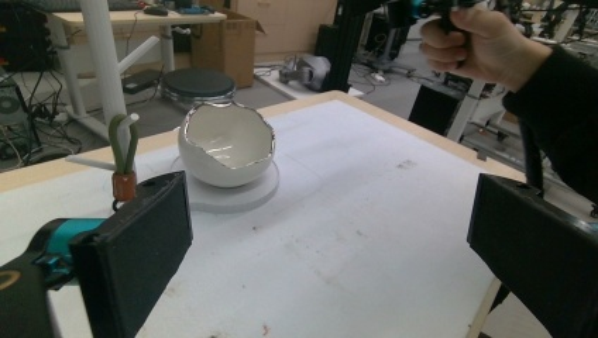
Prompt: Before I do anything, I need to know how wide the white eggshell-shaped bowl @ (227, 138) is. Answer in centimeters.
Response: It's about 13.1 centimeters across.

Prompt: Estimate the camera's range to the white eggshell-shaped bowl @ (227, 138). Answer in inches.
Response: It's 18.8 inches away.

